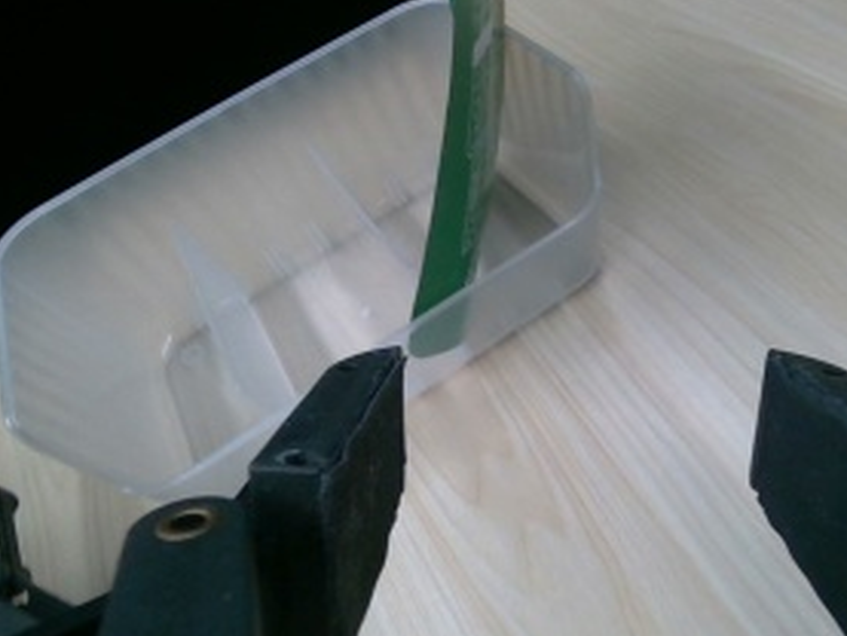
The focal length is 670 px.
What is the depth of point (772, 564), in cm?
22.5
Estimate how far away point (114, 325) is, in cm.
32.4
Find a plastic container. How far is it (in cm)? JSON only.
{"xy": [212, 270], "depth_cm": 34.4}
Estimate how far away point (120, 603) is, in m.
0.056
